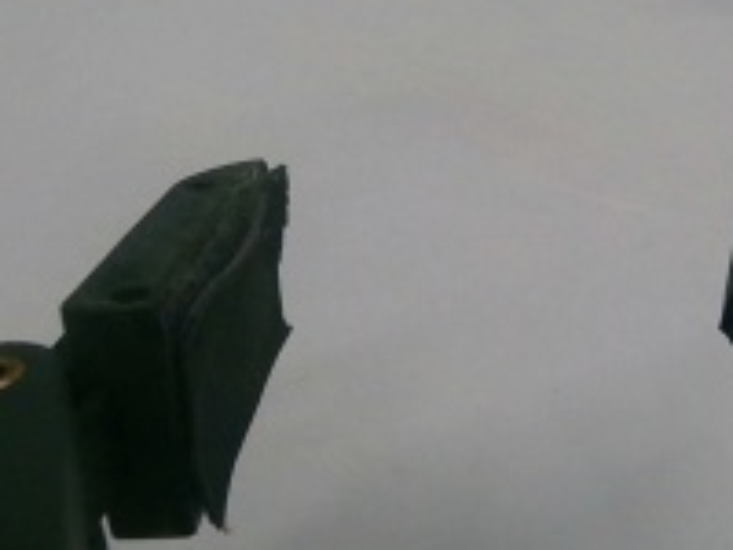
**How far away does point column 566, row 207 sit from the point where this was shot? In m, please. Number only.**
0.197

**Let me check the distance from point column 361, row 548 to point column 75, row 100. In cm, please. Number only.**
15.6

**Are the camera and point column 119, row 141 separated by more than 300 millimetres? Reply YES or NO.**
NO

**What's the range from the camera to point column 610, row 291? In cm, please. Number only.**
17.6

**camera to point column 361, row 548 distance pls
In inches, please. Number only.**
5.3

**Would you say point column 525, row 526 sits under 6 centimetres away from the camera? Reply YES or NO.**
NO

